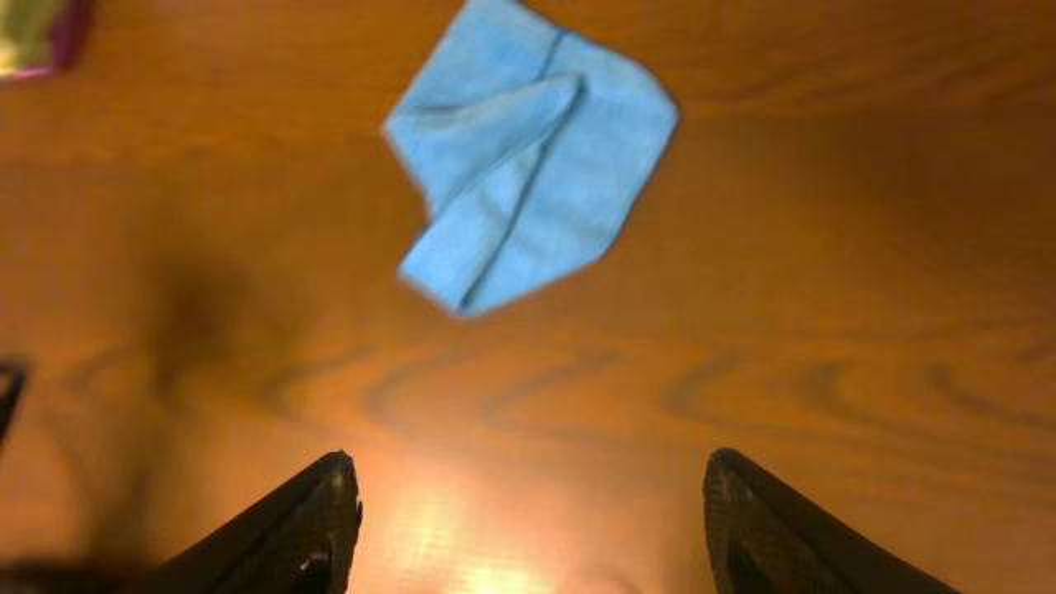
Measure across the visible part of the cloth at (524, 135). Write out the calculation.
Actual size ~ 24.2 cm
Endpoints: (435, 299), (578, 37)
Apparent size = sqrt((578 - 435)**2 + (299 - 37)**2) = 298 px
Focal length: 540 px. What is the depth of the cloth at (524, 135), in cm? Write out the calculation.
Depth = focal length * actual size / apparent size = 540 * 24.2 / 298 = 43.9 cm
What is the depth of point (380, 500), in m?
0.422
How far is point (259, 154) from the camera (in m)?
0.489
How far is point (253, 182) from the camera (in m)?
0.486
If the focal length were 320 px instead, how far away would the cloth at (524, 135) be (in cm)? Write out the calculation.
Depth = focal length * actual size / apparent size = 320 * 24.2 / 298 = 26.0 cm
